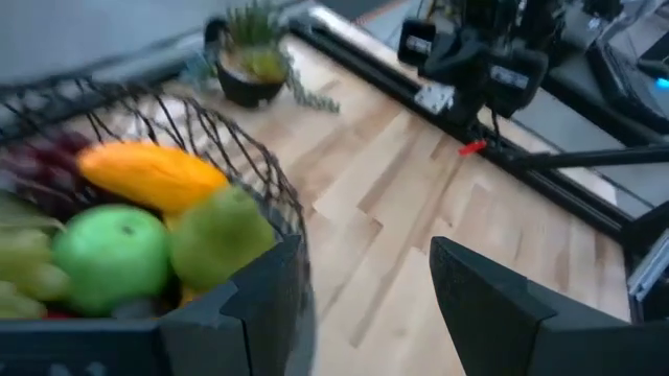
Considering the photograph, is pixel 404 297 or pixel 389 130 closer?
pixel 404 297

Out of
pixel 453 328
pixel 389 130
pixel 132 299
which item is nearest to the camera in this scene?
pixel 453 328

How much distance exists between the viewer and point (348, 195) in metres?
0.455

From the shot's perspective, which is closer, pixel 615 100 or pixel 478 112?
pixel 478 112

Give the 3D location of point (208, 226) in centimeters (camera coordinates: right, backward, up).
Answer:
(-8.8, -23.0, -2.3)

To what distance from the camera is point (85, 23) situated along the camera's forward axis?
1783 mm

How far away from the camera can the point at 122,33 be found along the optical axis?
1.827 m

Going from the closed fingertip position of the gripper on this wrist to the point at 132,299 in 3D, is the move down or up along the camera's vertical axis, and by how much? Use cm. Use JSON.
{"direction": "down", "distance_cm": 5.5}

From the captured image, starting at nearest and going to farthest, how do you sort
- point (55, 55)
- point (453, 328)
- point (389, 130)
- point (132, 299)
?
point (453, 328)
point (132, 299)
point (389, 130)
point (55, 55)

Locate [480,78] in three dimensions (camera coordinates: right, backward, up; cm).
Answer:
(17.1, -40.1, 13.5)

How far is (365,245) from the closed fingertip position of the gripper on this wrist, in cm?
30.7

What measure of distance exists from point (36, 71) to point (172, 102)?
155.6 centimetres

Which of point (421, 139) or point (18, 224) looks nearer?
point (18, 224)

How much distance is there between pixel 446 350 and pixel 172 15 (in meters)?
2.431

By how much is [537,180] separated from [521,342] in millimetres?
622

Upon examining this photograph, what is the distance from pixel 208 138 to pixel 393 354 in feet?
1.115

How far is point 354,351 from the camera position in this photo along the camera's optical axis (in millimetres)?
329

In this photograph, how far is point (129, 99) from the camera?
0.440 meters

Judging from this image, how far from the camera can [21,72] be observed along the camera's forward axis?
1.451 meters

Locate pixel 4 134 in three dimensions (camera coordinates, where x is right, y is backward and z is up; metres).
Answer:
(-0.343, -0.346, 0.059)

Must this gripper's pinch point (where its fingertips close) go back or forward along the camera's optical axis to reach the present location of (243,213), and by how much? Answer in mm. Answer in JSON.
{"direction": "forward", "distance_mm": 119}

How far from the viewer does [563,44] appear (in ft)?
2.802

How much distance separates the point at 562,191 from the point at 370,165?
1.194 ft

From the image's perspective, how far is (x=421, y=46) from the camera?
0.454m

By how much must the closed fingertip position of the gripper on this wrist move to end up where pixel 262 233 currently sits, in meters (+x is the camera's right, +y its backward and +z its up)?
(-0.066, -0.143, -0.012)

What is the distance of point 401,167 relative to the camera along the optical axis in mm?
526

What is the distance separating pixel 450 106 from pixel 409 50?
7.57 inches
